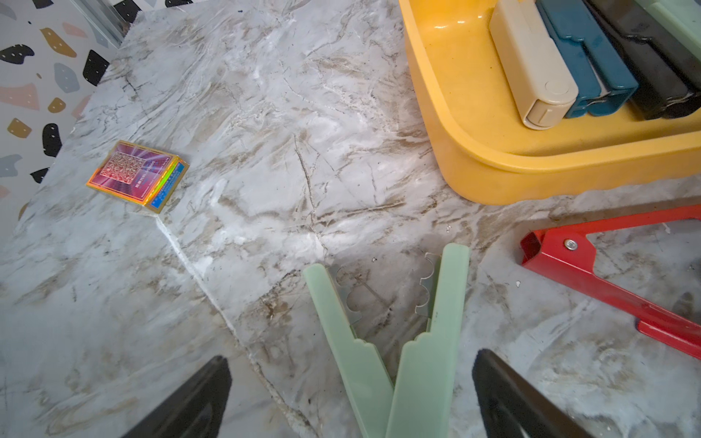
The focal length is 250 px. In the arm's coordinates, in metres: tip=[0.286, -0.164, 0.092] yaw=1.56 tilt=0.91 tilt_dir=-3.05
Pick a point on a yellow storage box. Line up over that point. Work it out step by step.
Yellow storage box: pixel (474, 152)
Spot straight below the gripper: (359, 359)
Gap right in the picture ~ 0.071 m
Gap up in the picture ~ 0.099 m
Picture right, in the arm's axes = (cos(yaw), sin(yaw)) = (cos(1.56), sin(1.56)) = (0.011, 1.000)
Picture up, in the arm's axes = (-sin(yaw), cos(yaw)) = (-1.000, 0.011)
Move = gap right * picture right + gap up * picture up = 0.071 * (0.011, 1.000) + 0.099 * (-1.000, 0.011) = (-0.098, 0.072) m
New position = tip + move = (0.286, -0.164) + (-0.098, 0.072) = (0.188, -0.092) m
Length of the move = sqrt((-0.098)**2 + 0.072**2) = 0.122 m
Lined up to begin with (within 0.02 m)? 0.122 >= 0.02, so no
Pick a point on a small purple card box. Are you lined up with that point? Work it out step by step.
Small purple card box: pixel (136, 174)
Spot straight below the gripper: (359, 359)
Gap right in the picture ~ -0.227 m
Gap up in the picture ~ 0.160 m
Picture right, in the arm's axes = (cos(yaw), sin(yaw)) = (cos(1.56), sin(1.56)) = (0.011, 1.000)
Picture up, in the arm's axes = (-sin(yaw), cos(yaw)) = (-1.000, 0.011)
Move = gap right * picture right + gap up * picture up = -0.227 * (0.011, 1.000) + 0.160 * (-1.000, 0.011) = (-0.162, -0.225) m
New position = tip + move = (0.286, -0.164) + (-0.162, -0.225) = (0.124, -0.389) m
Length of the move = sqrt((-0.162)**2 + (-0.225)**2) = 0.277 m
Lined up (within 0.02 m)? 0.277 >= 0.02, so no
